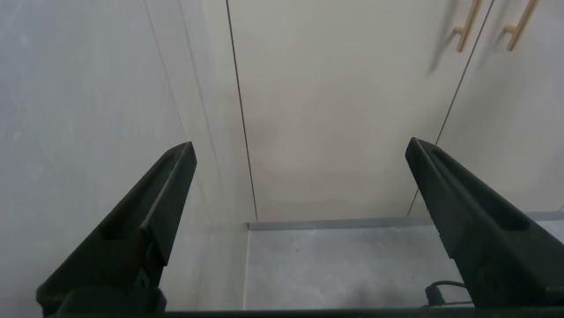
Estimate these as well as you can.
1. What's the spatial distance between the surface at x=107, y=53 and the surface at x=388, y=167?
22.8 inches.
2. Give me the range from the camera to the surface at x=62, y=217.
5.2 inches.
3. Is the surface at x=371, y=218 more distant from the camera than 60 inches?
No.
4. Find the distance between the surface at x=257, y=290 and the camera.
28.2 inches.
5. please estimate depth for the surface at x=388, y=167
24.8 inches.
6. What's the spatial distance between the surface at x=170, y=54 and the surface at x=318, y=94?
11.6 inches.
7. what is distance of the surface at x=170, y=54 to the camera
10.3 inches.
